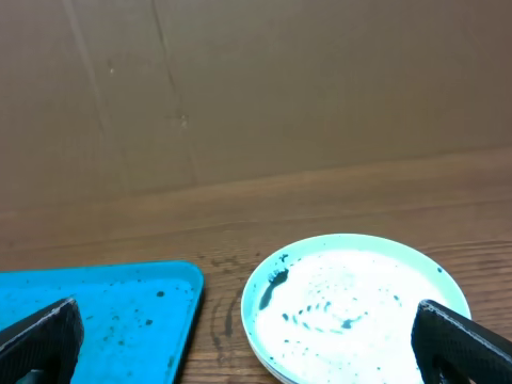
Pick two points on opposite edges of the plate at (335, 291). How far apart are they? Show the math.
Physical size ≈ 18.2 cm
Edges: (241, 307), (468, 309)
Apparent size = √((468 − 241)² + (309 − 307)²) = 227 px
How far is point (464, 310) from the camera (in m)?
0.261
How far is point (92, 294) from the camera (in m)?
0.406
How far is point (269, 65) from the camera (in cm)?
55.2
